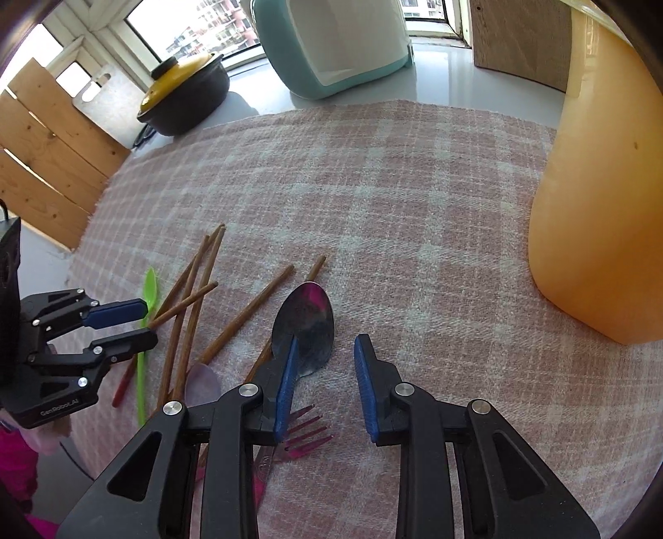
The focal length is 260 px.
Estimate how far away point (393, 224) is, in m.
0.147
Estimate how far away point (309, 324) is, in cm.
12.7
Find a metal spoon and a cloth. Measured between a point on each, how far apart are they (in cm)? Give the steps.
Metal spoon: at (305, 315), depth ≈ 12.8 cm
Cloth: at (415, 199), depth ≈ 14.8 cm
Offset across the image ≈ 9.5 cm
Depth offset = 14.8 − 12.8 = 2.0 cm
Total distance = √(offset across the image² + depth offset²) = √(9.5² + 2.0²) = 9.7 cm
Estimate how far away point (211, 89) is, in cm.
27.4
